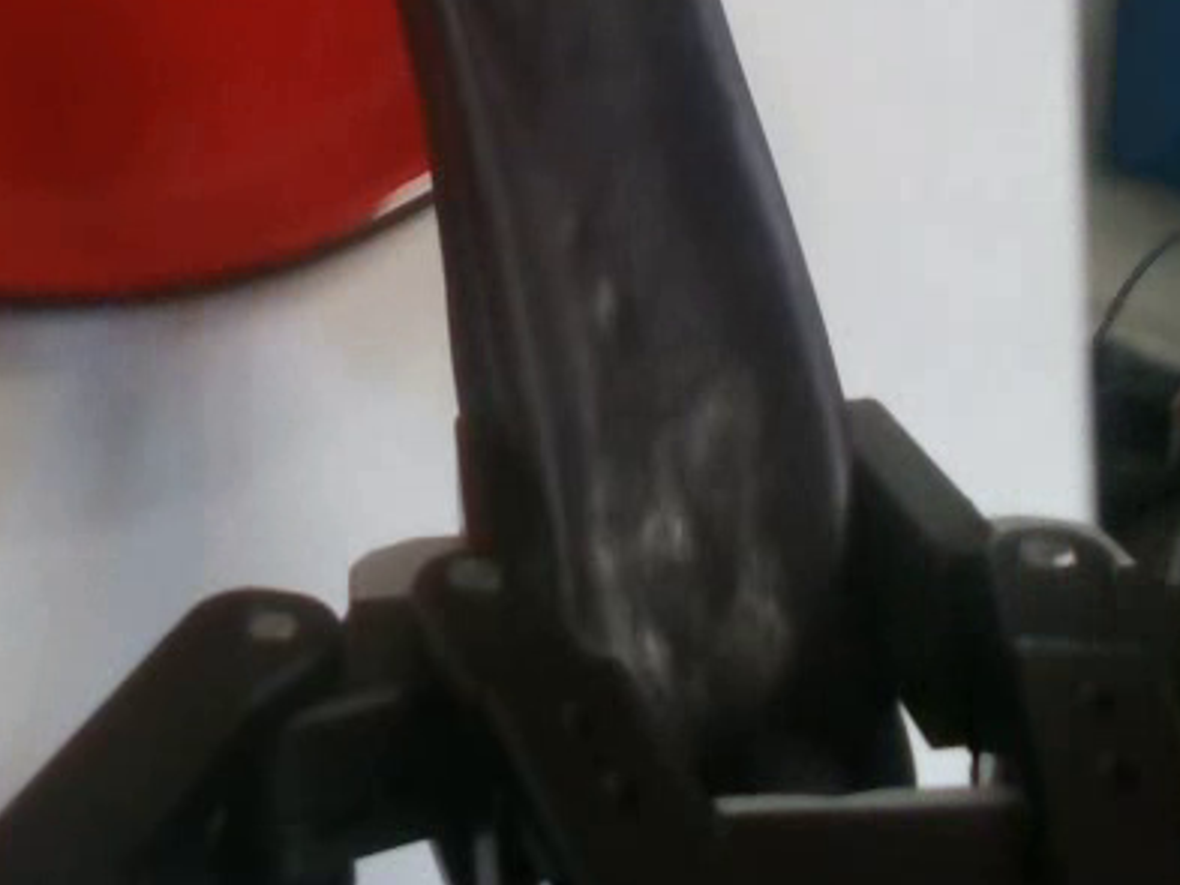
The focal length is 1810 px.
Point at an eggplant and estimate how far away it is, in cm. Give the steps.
Location: (644, 367)
Endpoints: (433, 164), (751, 101)
Apparent size = √((751 − 433)² + (164 − 101)²) = 324 px
Physical size ≈ 3.1 cm
Distance = focal length × physical size / apparent size = 1810 × 3.1 / 324 = 17.3 cm
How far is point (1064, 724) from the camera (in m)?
0.108
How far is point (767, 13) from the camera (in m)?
0.376
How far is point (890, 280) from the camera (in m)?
0.360
